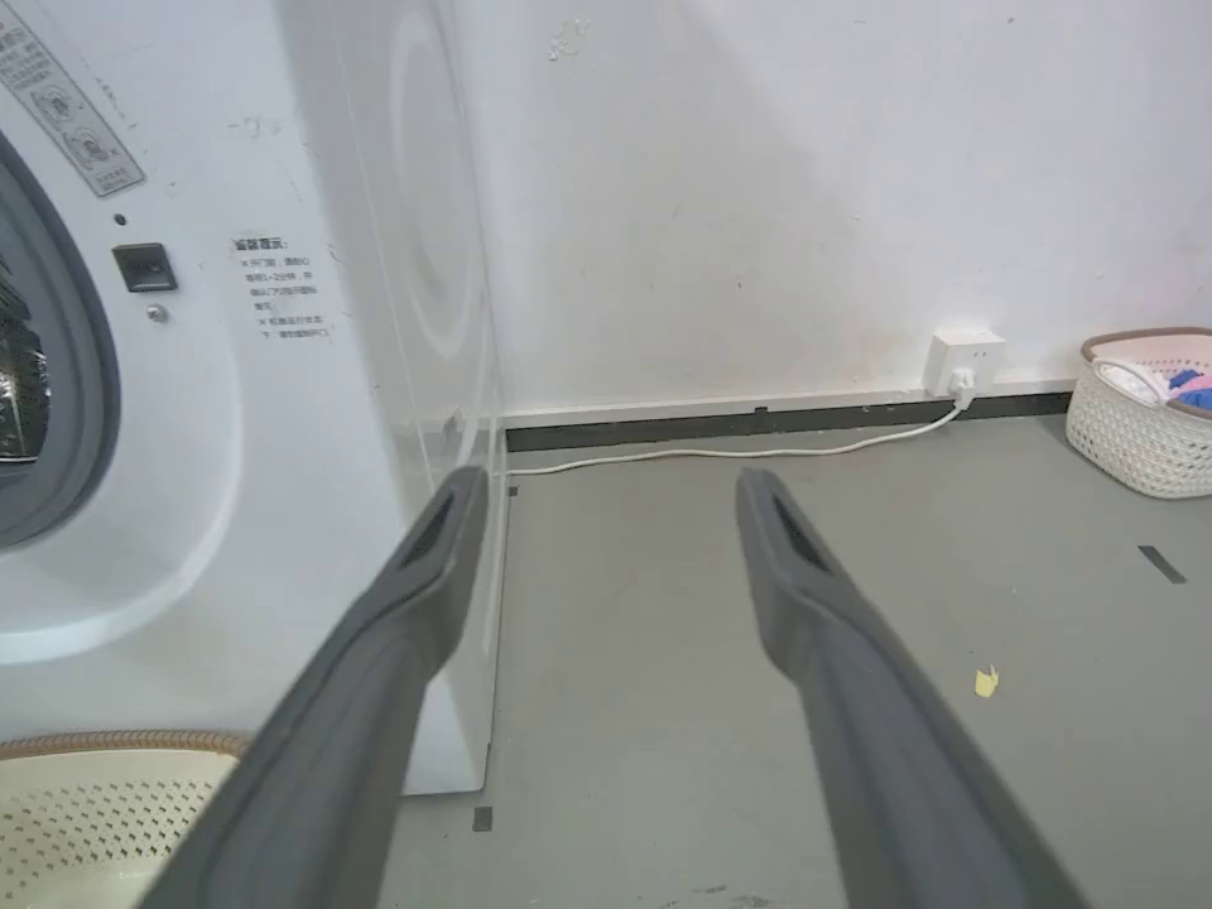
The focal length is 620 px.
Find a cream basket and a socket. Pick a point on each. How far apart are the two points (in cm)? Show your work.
Cream basket: at (1184, 452), depth: about 76.7 cm
Socket: at (966, 349), depth: about 88.8 cm
Offset in the image plane: about 26.7 cm
Depth offset = 88.8 - 76.7 = 12.1 cm
Straight-line distance = sqrt(offset in the image plane^2 + depth offset^2) = sqrt(26.7^2 + 12.1^2) = 29.3 cm
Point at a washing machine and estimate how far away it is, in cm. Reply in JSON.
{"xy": [147, 355], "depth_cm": 30.2}
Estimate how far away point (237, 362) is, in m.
0.286
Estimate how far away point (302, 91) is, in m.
0.230
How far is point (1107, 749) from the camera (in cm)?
55.2
